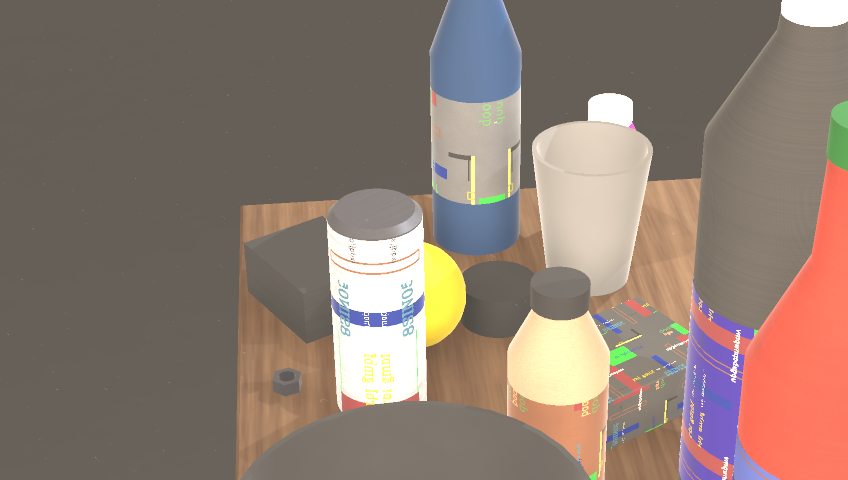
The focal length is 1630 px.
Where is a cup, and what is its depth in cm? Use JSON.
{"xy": [591, 203], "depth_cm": 101.8}
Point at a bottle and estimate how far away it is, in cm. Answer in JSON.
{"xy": [562, 368], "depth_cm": 81.6}
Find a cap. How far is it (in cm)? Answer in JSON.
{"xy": [496, 298], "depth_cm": 101.4}
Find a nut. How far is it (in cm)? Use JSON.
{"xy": [287, 381], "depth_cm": 97.4}
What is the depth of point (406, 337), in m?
0.92
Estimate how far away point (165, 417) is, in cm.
233.8
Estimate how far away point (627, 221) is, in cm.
103.6
